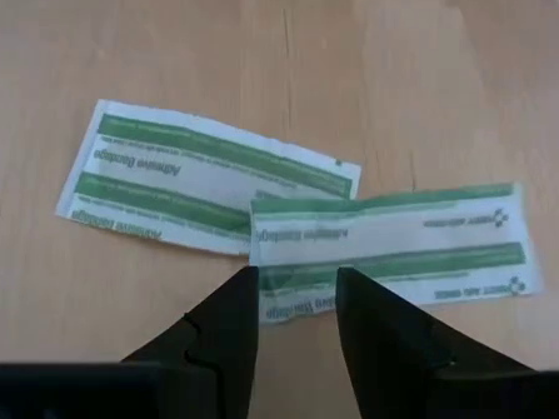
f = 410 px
[request] Would you say the spot at (404, 181) or the spot at (139, 302) is farther from the camera?
[reply] The spot at (404, 181)
[request] Would you say the spot at (70, 358) or the spot at (185, 320) is farther from the camera?
[reply] The spot at (70, 358)
[request] Would you say the spot at (315, 75) or the spot at (76, 325) is farther from the camera?
[reply] The spot at (315, 75)
[request] I'd like the distance from the camera to the spot at (519, 298). [cm] No need to be exact.
[reply] 12 centimeters
[request] Measure how far the spot at (185, 320) and the spot at (404, 181) are from each other. [cm] No need to be exact.
[reply] 9 centimeters
[request] Using depth, how far is the spot at (76, 325) from the spot at (139, 302)? [cm] No need to be exact.
[reply] 2 centimeters
[request] What is the distance between the spot at (315, 75) and the spot at (519, 298), measured point to point? [cm] No need to be exact.
[reply] 10 centimeters
